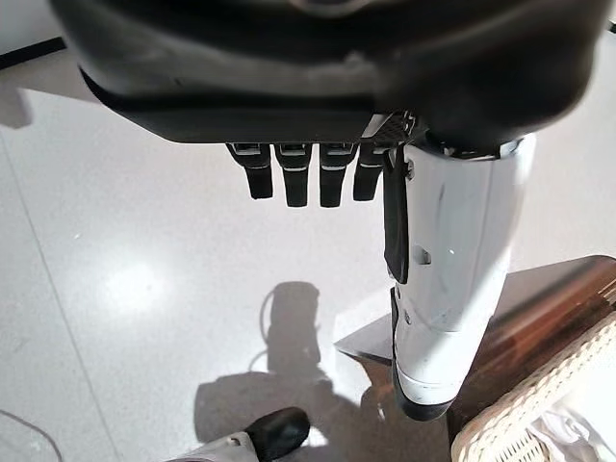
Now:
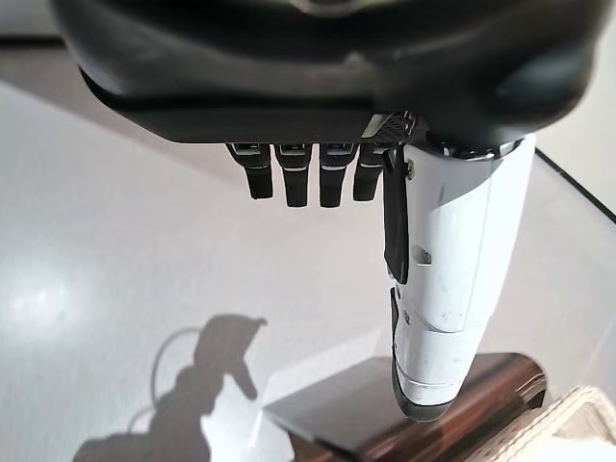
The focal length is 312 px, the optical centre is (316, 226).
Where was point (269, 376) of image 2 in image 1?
[335, 316]
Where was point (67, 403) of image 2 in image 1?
[171, 357]
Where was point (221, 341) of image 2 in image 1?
[286, 290]
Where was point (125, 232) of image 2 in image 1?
[182, 208]
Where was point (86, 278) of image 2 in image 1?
[160, 254]
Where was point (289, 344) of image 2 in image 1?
[348, 285]
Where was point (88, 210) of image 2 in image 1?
[146, 194]
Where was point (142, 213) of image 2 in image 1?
[193, 188]
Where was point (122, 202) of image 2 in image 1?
[173, 182]
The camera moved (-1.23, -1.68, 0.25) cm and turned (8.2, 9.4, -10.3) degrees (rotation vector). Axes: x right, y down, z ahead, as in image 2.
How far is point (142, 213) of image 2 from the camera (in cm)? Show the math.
In image 1: (193, 188)
Lens distortion: small
Without the rotation = (193, 188) rotated by (-8.2, -9.4, 10.3) degrees = (137, 204)
Disparity in y = 204 - 213 = -9 px, too small to triangulate
Estimated depth ≈ 58.1 cm
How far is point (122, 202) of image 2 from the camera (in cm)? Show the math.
In image 1: (173, 182)
Lens distortion: small
Without the rotation = (173, 182) rotated by (-8.2, -9.4, 10.3) degrees = (116, 193)
Disparity in y = 193 - 202 = -9 px, too small to triangulate
Estimated depth ≈ 58.0 cm
